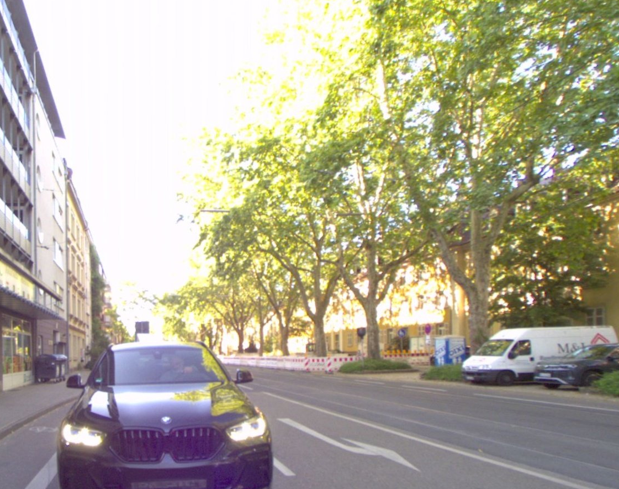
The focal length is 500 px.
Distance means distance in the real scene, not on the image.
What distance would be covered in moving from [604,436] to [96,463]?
9.61 m

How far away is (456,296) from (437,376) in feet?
75.6

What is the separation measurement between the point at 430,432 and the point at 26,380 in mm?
17544

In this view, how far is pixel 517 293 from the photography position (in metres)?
38.2

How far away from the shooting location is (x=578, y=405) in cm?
1633

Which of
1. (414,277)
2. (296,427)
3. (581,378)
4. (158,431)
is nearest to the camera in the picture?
(158,431)

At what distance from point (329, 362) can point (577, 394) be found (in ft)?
61.6

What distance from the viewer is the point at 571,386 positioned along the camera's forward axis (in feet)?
65.6

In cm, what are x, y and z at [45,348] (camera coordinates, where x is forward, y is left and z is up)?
(2370, 1383, -510)

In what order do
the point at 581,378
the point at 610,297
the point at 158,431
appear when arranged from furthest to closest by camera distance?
the point at 610,297, the point at 581,378, the point at 158,431

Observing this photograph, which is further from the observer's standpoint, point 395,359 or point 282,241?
point 395,359

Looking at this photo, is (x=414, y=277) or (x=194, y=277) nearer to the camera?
(x=414, y=277)

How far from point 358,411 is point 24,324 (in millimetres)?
15420

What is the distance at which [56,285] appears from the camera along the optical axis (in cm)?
2898

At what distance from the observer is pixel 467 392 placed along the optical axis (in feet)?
67.2

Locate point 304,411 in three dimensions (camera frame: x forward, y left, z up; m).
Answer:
(13.32, 0.16, -4.37)

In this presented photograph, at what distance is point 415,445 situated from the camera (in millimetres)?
8834

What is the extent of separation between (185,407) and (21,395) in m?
14.3

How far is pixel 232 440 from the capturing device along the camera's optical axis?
404 centimetres

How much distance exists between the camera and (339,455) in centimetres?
778

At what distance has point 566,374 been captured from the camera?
20.0 m

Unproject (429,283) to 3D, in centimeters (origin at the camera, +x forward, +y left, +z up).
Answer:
(5286, -1034, -403)

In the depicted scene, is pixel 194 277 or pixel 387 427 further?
pixel 194 277
